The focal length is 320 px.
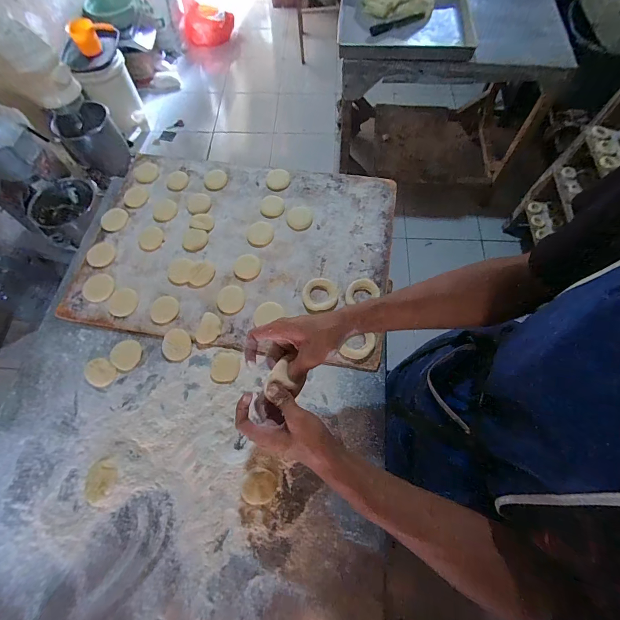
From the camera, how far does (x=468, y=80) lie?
1256mm

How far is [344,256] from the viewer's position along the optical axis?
61.6 cm

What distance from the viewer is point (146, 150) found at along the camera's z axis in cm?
205.0

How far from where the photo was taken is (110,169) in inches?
67.99

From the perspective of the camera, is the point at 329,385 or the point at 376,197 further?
the point at 376,197

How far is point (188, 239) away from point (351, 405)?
452mm

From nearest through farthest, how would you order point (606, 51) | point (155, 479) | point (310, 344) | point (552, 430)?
point (552, 430)
point (310, 344)
point (155, 479)
point (606, 51)

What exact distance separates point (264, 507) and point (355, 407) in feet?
0.65

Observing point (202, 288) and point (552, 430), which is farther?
point (202, 288)

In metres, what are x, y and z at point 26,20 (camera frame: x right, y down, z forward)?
(-1.598, -1.627, 1.795)

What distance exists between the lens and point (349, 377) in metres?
0.53

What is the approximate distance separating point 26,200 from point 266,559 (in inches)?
72.83

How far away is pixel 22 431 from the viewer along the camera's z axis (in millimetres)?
521

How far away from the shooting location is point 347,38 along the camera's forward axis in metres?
1.20

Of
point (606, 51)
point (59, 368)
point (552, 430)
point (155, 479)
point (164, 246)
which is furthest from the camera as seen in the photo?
point (606, 51)

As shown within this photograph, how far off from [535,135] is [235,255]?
5.133 ft

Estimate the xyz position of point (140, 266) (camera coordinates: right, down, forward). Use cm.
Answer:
(-33.3, -8.5, 62.8)

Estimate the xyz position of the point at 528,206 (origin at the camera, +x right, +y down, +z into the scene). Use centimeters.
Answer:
(101.9, -48.3, 148.9)

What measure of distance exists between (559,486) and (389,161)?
1.73 m

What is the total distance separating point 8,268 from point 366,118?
6.501 ft

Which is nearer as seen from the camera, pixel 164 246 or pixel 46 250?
pixel 164 246

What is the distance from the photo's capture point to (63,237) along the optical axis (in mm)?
1479

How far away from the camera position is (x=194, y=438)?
1.645 ft
